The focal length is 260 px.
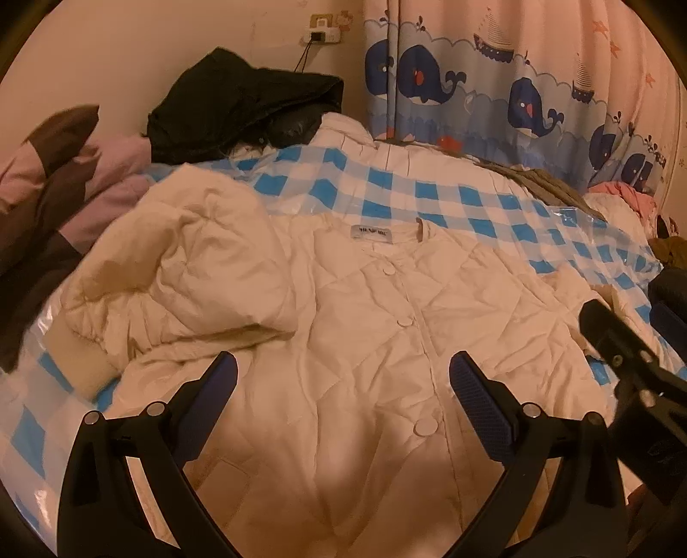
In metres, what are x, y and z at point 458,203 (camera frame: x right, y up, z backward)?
(0.254, 0.166, -0.525)

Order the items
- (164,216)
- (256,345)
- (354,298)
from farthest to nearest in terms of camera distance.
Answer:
(354,298) → (256,345) → (164,216)

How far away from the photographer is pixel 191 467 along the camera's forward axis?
0.408ft

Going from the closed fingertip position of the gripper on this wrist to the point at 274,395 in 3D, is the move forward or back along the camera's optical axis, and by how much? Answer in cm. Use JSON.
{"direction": "forward", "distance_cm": 5.1}

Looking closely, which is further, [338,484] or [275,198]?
[275,198]

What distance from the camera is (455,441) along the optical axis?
138 mm

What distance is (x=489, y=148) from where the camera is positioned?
30.77 inches

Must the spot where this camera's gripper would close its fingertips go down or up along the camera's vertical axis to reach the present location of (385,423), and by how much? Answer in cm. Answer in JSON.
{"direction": "down", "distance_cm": 6.3}

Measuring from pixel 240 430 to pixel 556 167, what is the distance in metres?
1.196

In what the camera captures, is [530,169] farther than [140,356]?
Yes

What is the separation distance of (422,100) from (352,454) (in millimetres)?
984

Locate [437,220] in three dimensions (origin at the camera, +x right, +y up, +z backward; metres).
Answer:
(0.183, 0.114, -0.480)

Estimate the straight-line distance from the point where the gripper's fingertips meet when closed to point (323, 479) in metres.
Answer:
0.092

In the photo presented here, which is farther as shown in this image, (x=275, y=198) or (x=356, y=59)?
(x=356, y=59)

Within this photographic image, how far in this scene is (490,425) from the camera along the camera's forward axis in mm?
67

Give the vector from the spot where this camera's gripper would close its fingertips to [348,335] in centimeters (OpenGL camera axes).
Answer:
(0.7, -1.4, -10.0)

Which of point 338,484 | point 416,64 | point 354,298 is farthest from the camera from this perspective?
point 416,64

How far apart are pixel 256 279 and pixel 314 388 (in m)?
0.095

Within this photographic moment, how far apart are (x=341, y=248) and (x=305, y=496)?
273 millimetres

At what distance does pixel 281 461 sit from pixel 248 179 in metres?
0.482

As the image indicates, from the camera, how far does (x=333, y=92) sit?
25.88 inches

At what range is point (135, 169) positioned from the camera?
265 millimetres

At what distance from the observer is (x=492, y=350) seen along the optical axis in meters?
0.208

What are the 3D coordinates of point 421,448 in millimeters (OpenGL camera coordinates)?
(51, -107, -139)

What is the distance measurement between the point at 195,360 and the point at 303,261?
0.530 ft

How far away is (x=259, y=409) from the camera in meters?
0.171

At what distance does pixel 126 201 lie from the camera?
0.242 meters
